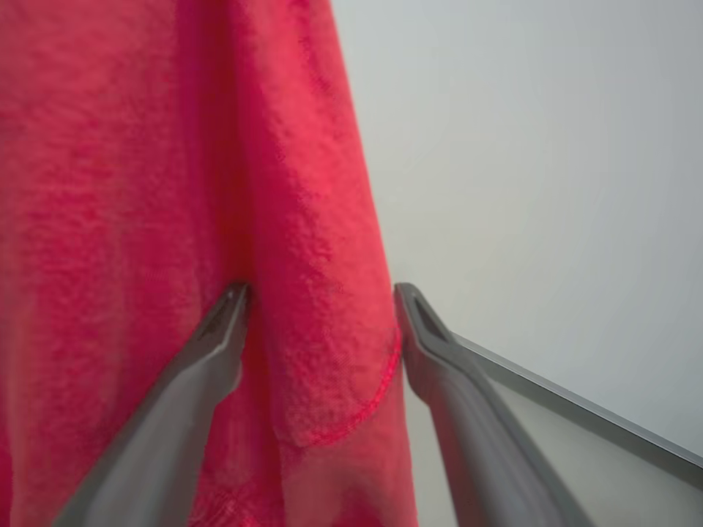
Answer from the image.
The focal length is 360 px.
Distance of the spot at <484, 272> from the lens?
Its depth is about 616 millimeters.
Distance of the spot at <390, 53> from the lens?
Its depth is about 538 millimeters.
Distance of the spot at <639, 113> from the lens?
Its depth is about 435 millimeters.
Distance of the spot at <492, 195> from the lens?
Its depth is about 557 millimeters.
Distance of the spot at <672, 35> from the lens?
Its depth is about 391 millimeters.
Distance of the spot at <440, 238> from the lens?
Its depth is about 630 millimeters.
